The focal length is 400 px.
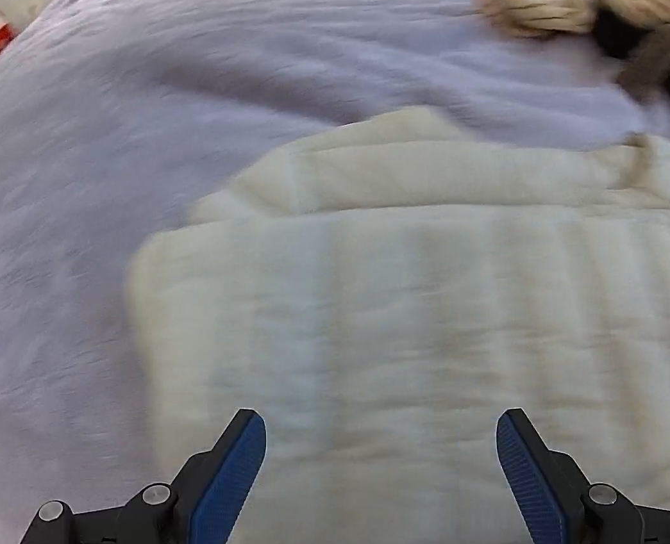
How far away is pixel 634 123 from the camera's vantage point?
0.919 feet

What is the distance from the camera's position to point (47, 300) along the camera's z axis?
0.666ft

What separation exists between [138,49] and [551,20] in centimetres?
45.8

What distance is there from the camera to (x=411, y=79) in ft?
0.957

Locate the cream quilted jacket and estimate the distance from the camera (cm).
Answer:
[481, 335], 16.1 cm

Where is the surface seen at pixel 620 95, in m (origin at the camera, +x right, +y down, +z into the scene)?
(0.285, -0.195, 0.304)

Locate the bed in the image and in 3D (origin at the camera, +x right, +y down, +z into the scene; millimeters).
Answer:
(58, 232), at (-197, -33, 232)

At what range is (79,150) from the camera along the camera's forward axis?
284mm

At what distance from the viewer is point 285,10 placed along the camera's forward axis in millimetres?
418

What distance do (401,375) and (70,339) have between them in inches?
7.18

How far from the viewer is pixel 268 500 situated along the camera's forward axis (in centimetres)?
12.9

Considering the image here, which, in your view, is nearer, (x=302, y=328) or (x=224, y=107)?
(x=302, y=328)

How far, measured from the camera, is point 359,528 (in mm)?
121

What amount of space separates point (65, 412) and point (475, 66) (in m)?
0.422

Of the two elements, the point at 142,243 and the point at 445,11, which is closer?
the point at 142,243

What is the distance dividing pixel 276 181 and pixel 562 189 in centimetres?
16.5

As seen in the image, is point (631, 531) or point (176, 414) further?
point (176, 414)

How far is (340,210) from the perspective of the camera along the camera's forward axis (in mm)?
201

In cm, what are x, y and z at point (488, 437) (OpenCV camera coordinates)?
(5.8, 6.3, 13.6)
